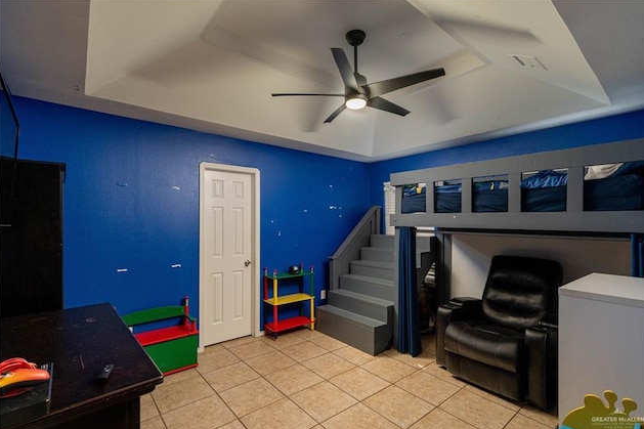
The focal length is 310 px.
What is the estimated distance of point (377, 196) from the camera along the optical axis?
17.6ft

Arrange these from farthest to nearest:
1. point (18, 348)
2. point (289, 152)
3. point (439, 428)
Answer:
point (289, 152), point (439, 428), point (18, 348)

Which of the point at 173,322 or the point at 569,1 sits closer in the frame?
the point at 569,1

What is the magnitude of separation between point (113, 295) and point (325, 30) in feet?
10.5

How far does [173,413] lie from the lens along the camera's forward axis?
2.42 metres

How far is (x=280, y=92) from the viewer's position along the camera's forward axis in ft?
11.0

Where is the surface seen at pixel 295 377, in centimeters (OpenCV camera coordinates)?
(-26, 158, 297)

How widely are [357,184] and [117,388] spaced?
4.60 meters

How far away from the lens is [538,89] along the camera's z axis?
2.97 m

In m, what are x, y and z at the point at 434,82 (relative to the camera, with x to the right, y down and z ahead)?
(1.25, -1.46, 3.37)

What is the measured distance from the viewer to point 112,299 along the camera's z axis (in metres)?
3.04

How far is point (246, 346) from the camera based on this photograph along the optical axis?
3719mm

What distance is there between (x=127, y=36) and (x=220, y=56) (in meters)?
0.83

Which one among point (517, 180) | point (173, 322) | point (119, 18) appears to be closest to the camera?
point (119, 18)

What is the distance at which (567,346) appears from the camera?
1.62m

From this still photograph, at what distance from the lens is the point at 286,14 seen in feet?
7.76

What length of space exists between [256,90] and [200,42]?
774 mm

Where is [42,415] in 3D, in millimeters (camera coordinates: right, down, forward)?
(-822, 591, 900)

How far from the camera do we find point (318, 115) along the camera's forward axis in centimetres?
386

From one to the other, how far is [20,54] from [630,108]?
16.3 feet

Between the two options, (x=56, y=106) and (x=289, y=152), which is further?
(x=289, y=152)

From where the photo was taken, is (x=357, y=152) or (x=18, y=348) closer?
(x=18, y=348)

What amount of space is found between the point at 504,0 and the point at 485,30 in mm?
468
